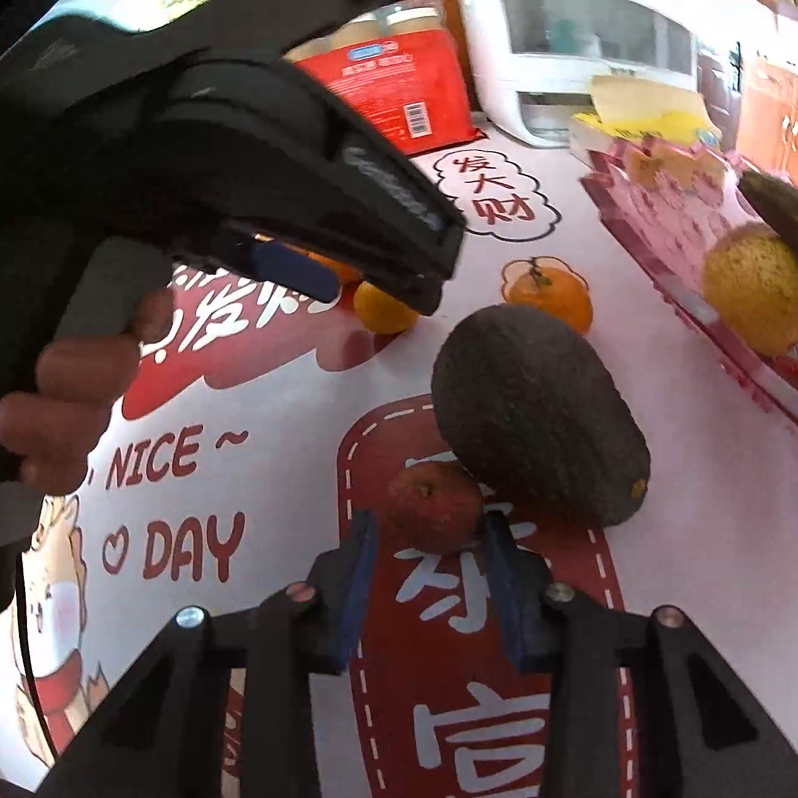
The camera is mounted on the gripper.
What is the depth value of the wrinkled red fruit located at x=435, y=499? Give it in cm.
I'd estimate 11.3 centimetres.
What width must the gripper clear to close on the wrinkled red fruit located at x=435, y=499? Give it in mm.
Close to 30 millimetres.
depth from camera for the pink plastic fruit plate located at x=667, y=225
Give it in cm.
Close to 16.2 centimetres.
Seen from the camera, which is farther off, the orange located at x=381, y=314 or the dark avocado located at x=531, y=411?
The more distant is the orange.
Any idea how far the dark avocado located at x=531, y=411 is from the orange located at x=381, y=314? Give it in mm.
That's roughly 103 millimetres.
